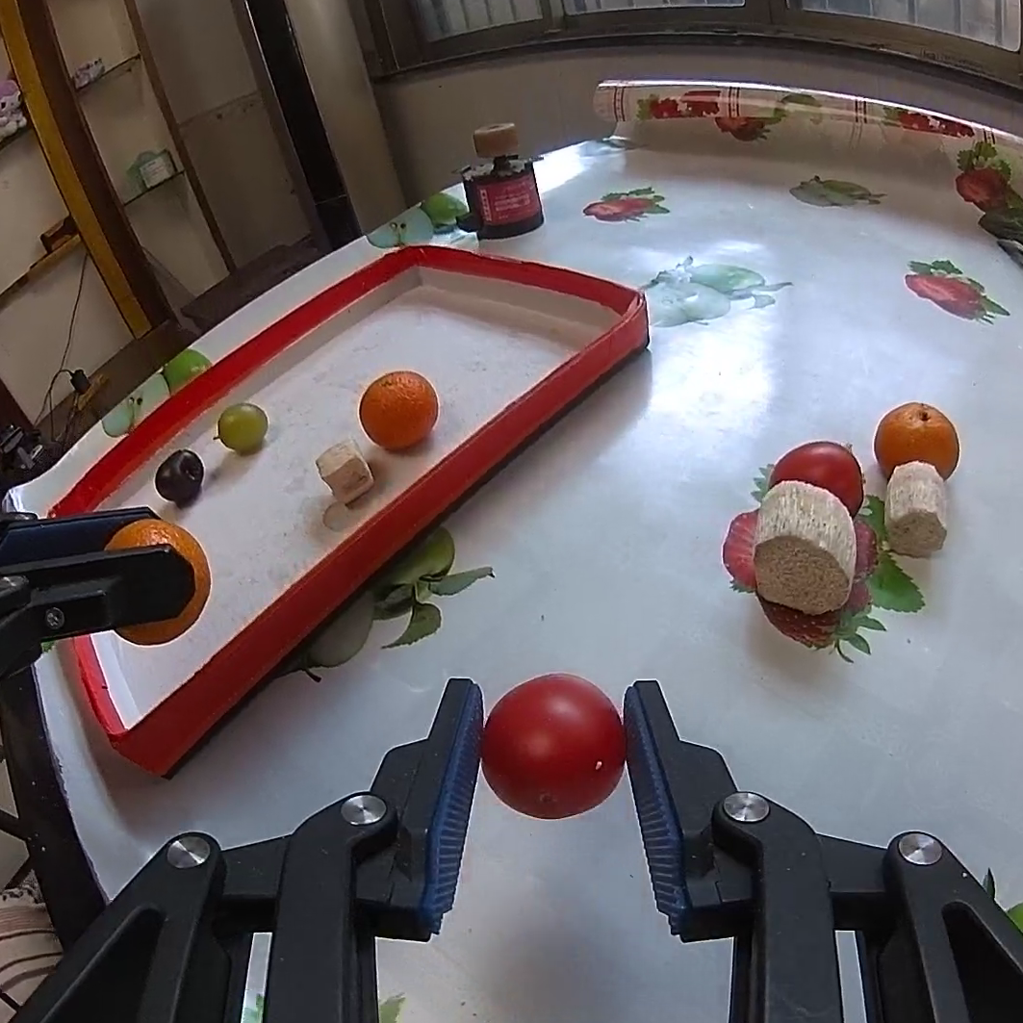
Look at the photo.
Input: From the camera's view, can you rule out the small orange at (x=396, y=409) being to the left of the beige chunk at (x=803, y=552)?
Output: no
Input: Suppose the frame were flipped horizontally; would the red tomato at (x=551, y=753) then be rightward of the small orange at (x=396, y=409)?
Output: no
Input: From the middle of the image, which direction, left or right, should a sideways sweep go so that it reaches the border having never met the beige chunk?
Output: left
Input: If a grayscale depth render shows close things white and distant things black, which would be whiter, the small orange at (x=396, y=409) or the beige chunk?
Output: the beige chunk
